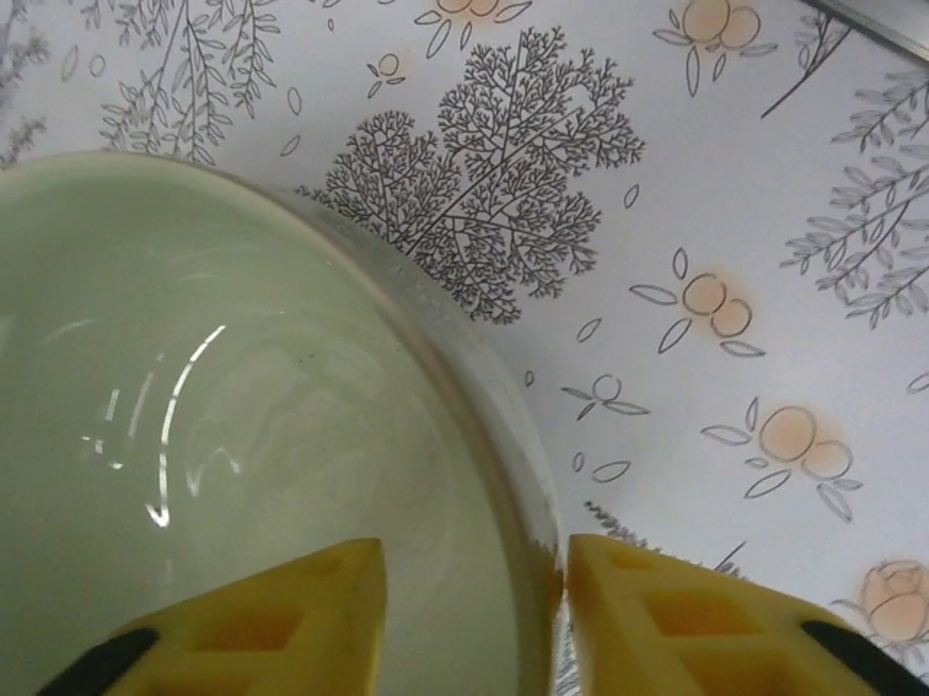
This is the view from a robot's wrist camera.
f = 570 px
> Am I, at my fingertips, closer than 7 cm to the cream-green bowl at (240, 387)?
No
